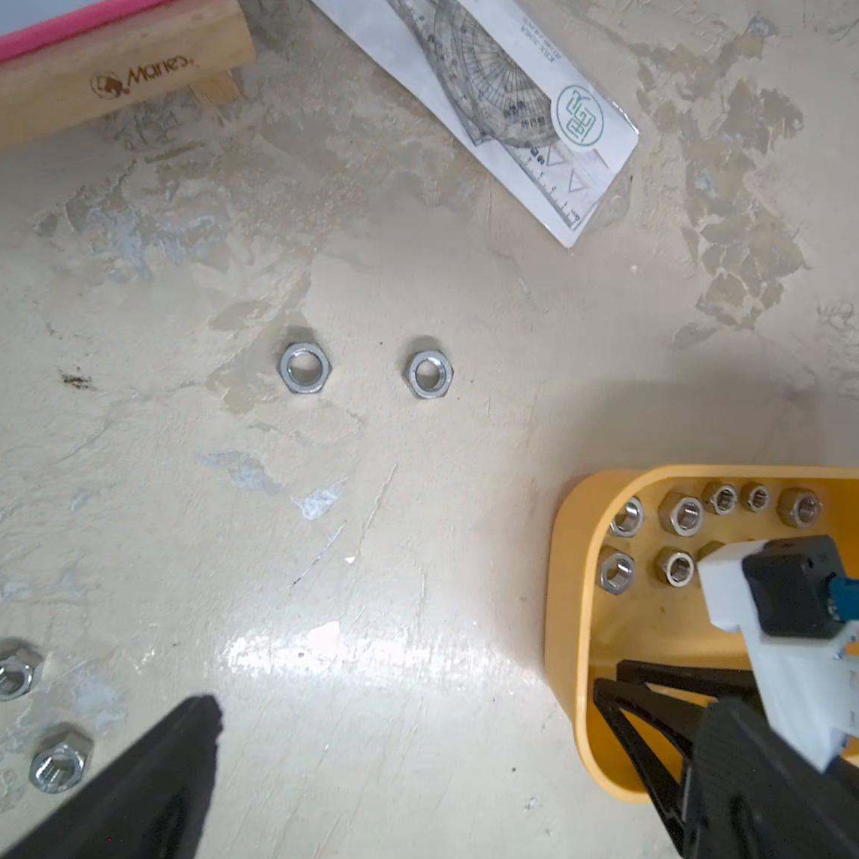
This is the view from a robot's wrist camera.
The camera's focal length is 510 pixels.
Distance from the fingertips to the shallow mustard-yellow plastic storage box @ 564,609: 0.188 m.
Horizontally, the wooden stand @ 2,101 is offset from the gripper to the left.
Counting only the direction the gripper points, the wooden stand @ 2,101 is ahead of the jaw tips by 0.139 m.
